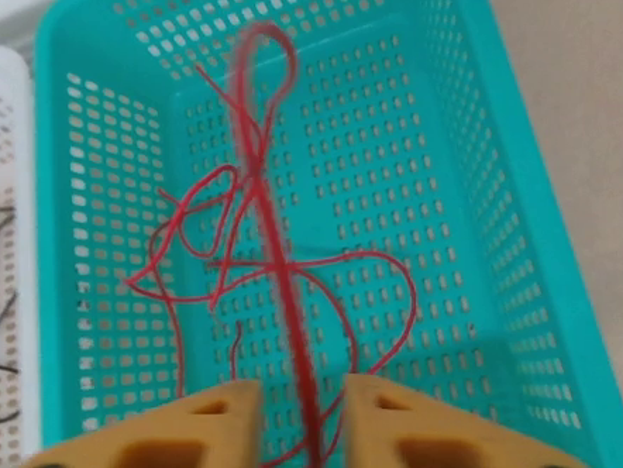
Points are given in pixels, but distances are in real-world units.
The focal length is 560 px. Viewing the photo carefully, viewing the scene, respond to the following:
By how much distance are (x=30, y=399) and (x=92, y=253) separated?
3.35 inches

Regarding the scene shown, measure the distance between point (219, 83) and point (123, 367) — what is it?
0.696ft

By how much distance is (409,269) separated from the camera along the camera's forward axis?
0.338 m

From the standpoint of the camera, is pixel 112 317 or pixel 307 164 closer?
pixel 112 317

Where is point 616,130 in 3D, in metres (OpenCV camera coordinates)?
(0.177, -0.060, 0.321)

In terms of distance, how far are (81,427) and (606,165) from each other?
0.323m

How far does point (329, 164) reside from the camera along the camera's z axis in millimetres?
373

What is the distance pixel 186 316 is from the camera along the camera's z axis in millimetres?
373

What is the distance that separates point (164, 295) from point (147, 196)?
0.073 m

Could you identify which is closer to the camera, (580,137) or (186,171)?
(580,137)

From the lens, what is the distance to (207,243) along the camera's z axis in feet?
1.267

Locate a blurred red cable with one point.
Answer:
[272, 222]

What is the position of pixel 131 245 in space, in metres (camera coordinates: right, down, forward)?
(-0.116, 0.007, 0.356)

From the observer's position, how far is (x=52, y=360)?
288mm

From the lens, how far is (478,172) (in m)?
0.289

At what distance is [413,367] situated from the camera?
32.9 cm

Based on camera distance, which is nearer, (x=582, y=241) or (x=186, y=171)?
(x=582, y=241)

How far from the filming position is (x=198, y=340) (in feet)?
1.219
